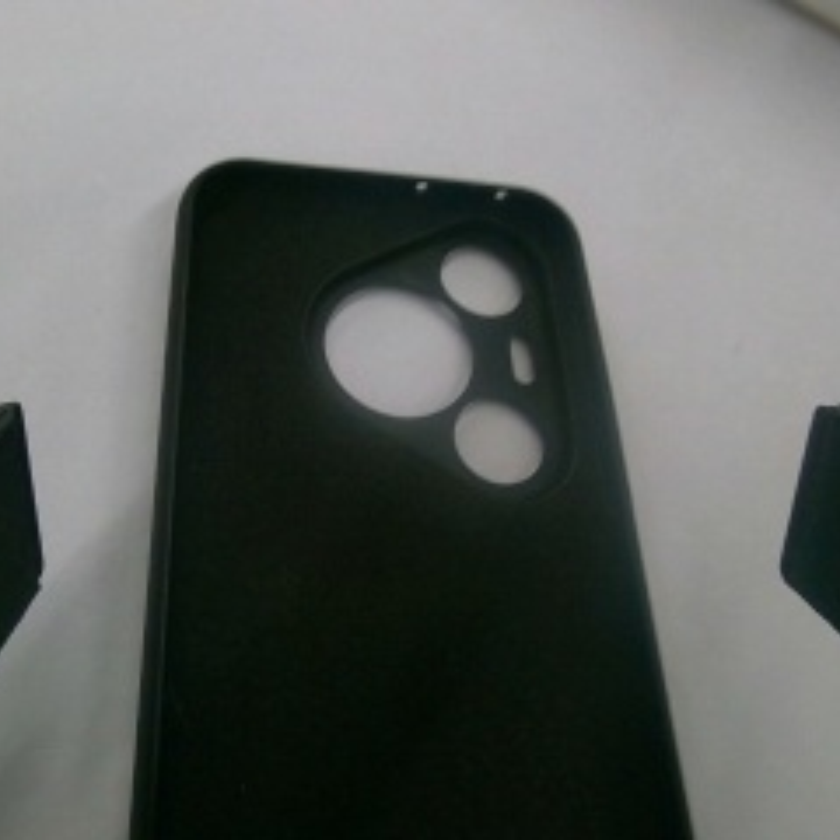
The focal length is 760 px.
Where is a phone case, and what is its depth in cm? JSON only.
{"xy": [404, 680], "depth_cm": 11.8}
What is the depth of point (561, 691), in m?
0.12
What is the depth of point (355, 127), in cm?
17.2
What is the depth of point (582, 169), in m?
0.18
